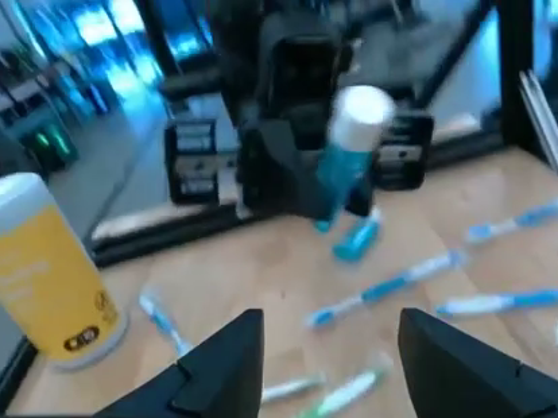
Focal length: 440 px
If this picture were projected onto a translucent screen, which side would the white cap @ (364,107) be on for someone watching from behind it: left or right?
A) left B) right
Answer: A
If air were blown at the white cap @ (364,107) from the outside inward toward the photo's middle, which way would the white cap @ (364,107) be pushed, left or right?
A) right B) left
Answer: B
